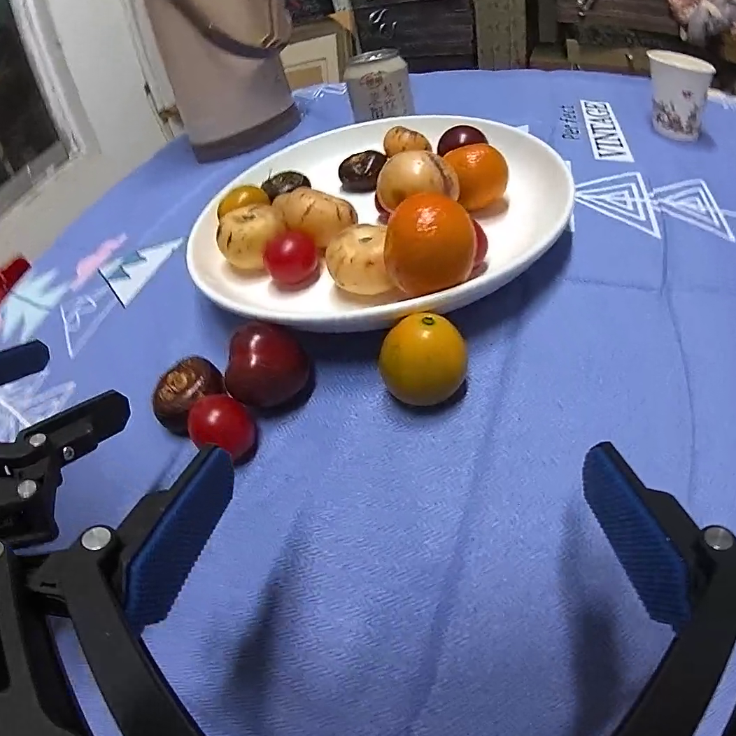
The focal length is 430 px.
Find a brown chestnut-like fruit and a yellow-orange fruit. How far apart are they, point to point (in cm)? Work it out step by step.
Brown chestnut-like fruit: at (183, 386), depth ≈ 19.4 cm
Yellow-orange fruit: at (422, 359), depth ≈ 17.0 cm
Offset in the image plane ≈ 11.9 cm
Depth offset = 19.4 − 17.0 = 2.4 cm
Total distance = √(offset in the image plane² + depth offset²) = √(11.9² + 2.4²) = 12.1 cm
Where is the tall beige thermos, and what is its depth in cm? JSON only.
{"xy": [222, 22], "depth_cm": 37.0}
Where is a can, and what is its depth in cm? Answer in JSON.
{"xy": [379, 85], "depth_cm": 37.2}
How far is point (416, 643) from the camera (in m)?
0.119
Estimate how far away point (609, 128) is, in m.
0.373
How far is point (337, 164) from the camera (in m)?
0.356
